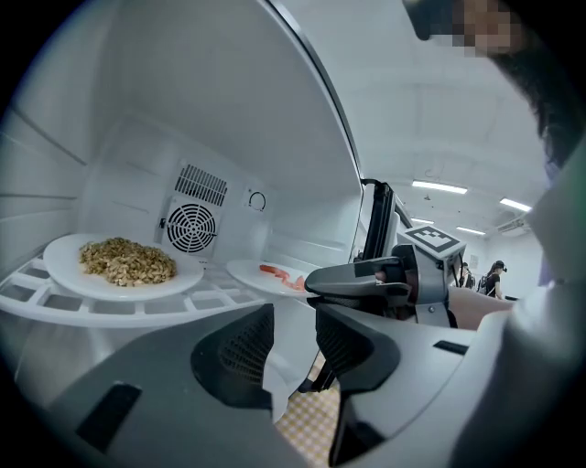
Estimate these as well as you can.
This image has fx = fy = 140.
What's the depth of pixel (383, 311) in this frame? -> 116 millimeters.
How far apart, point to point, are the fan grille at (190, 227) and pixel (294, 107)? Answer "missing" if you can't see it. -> 215 millimeters.
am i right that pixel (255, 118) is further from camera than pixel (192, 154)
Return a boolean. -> False
